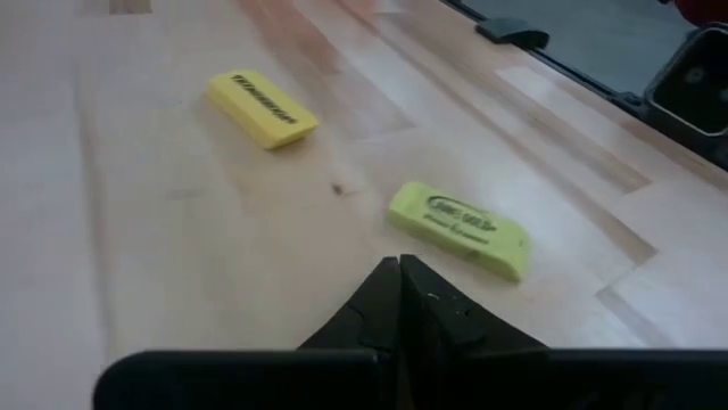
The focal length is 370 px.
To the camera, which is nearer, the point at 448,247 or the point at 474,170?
the point at 448,247

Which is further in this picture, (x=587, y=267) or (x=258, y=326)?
(x=587, y=267)

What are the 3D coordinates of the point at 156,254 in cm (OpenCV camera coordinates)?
(-7.4, 1.6, 12.9)

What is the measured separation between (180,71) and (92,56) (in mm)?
50

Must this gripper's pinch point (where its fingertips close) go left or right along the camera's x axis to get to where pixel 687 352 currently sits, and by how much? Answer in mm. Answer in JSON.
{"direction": "right", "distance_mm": 21}

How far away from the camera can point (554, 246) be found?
0.16 meters

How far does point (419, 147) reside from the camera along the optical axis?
0.622ft

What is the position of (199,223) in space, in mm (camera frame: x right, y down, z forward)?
(-64, 6, 141)

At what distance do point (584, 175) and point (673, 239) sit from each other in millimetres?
49

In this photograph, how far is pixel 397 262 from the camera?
0.10 meters

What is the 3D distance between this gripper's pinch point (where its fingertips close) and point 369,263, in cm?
3.0

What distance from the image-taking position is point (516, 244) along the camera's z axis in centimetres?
14.2

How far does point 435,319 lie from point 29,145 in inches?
7.34

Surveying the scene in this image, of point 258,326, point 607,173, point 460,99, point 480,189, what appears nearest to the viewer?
point 258,326

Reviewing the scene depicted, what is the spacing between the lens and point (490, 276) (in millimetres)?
141

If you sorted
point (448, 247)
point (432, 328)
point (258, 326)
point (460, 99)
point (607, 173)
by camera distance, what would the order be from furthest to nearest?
point (460, 99), point (607, 173), point (448, 247), point (258, 326), point (432, 328)

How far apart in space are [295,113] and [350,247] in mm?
75

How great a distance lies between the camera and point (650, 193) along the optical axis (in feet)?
0.63

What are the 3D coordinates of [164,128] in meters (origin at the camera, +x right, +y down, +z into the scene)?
(-0.096, -0.038, 0.175)

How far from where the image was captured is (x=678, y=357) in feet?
0.12

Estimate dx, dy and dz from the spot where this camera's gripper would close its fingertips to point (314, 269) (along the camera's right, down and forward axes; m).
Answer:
(-0.029, 0.003, 0.024)

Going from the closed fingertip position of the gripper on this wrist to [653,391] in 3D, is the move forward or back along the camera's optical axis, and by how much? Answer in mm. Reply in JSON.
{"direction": "back", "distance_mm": 74}

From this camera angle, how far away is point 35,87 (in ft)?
0.60

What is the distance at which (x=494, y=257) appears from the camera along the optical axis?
137 mm

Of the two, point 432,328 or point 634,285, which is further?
point 634,285

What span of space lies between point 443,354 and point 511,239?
9.0 centimetres

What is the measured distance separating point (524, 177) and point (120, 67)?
0.23 metres
